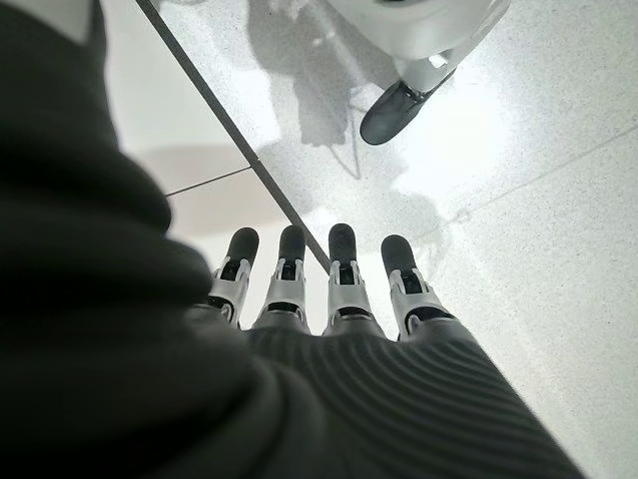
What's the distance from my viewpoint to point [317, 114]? 21.4 inches.
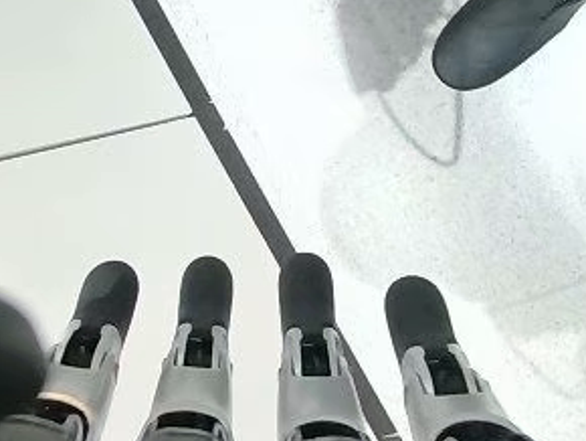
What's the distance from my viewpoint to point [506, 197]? 21.7 inches.
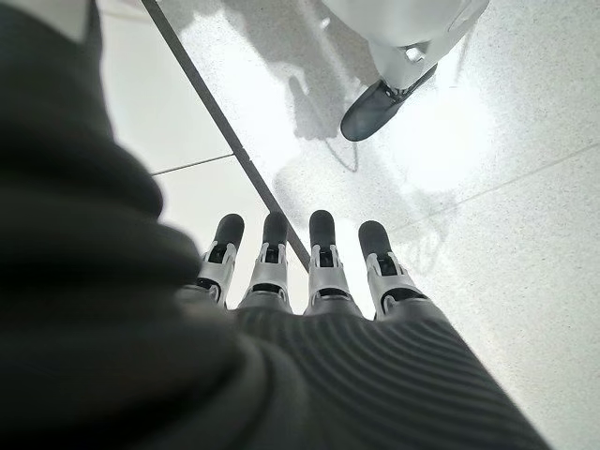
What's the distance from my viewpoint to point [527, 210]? 18.7 inches.
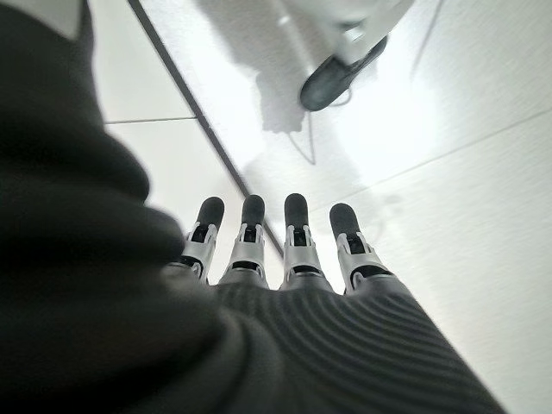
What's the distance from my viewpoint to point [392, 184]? 20.2 inches.
